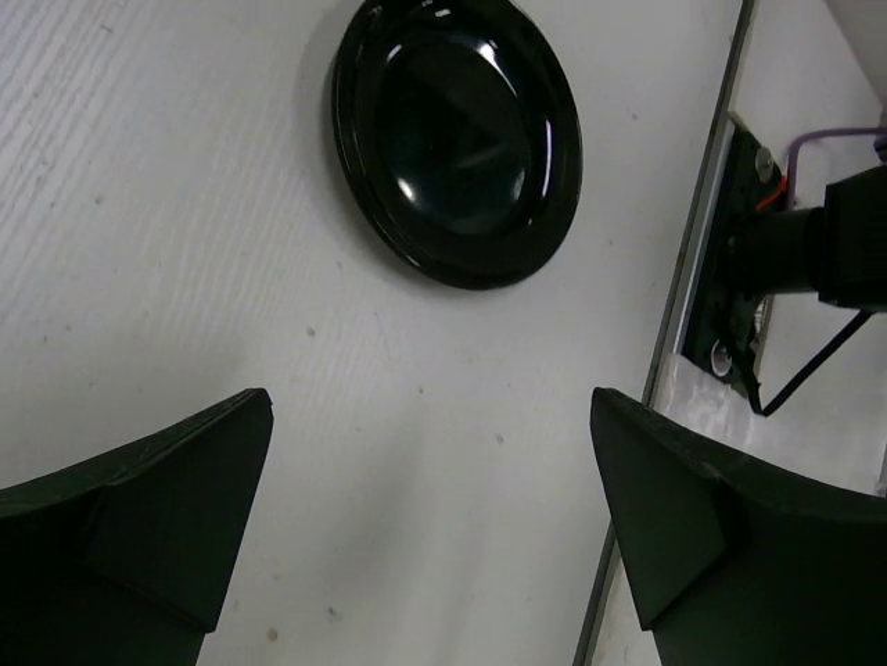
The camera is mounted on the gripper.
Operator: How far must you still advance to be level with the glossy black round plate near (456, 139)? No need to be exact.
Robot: 156 millimeters
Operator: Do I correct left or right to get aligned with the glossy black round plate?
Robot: right
